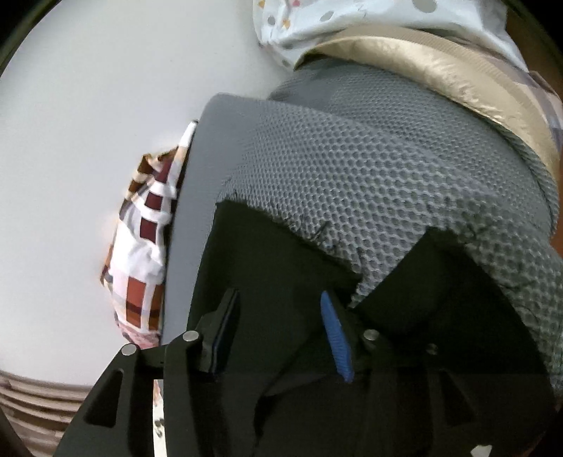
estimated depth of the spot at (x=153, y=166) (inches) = 15.5
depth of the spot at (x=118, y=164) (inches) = 15.8
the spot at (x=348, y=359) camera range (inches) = 2.7
